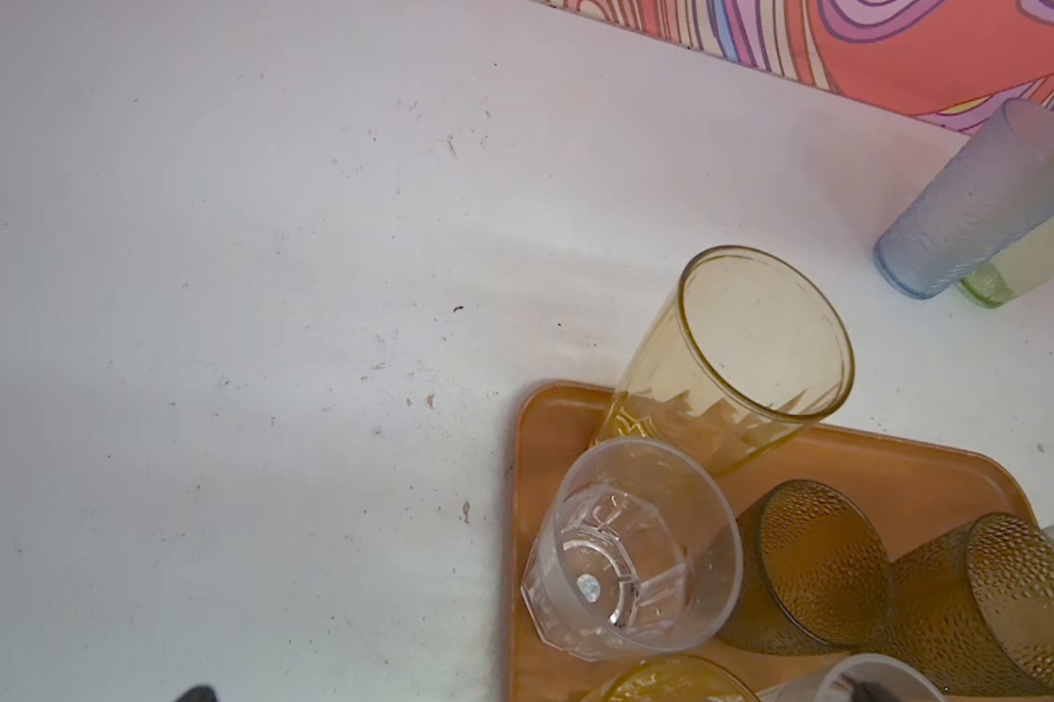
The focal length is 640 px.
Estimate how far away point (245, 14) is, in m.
0.47
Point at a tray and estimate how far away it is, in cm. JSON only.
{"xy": [920, 487], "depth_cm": 44.6}
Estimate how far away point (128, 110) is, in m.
0.40
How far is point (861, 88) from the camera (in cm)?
72.2
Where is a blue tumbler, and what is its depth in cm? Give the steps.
Position in the image: (1028, 165)
Edge pixels: (951, 160), (1008, 244)
Size in pixels = sqrt((1008 - 951)**2 + (244 - 160)**2) = 102 px
Physical size ~ 7.3 cm
Depth = focal length * physical size / size in pixels = 640 * 7.3 / 102 = 45.8 cm
